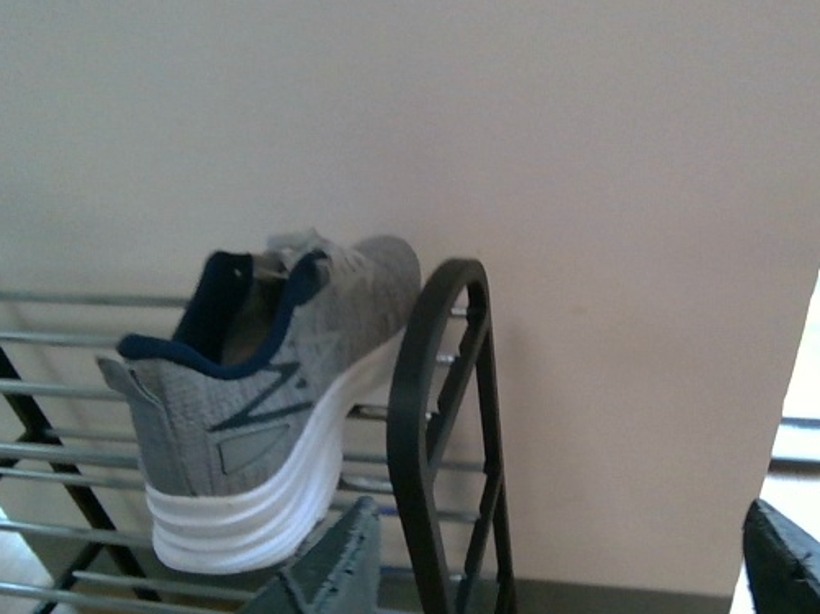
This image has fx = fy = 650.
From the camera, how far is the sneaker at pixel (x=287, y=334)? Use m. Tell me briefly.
The camera is separated from the sneaker by 0.300 meters.
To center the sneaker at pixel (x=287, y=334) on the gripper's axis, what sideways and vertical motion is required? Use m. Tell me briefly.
Go 0.108 meters left and 0.066 meters down.
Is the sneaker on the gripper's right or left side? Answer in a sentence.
Relative to the end effector, the sneaker falls on the left.
